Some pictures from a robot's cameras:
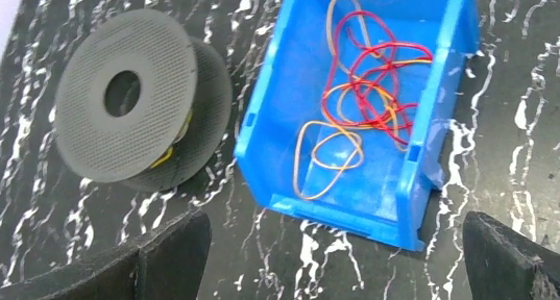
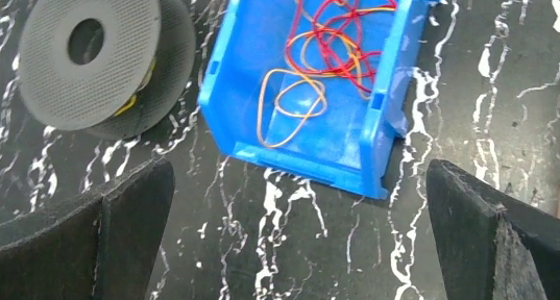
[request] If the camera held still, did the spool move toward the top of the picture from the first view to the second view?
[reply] yes
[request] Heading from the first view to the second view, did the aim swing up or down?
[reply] down
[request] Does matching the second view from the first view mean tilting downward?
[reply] yes
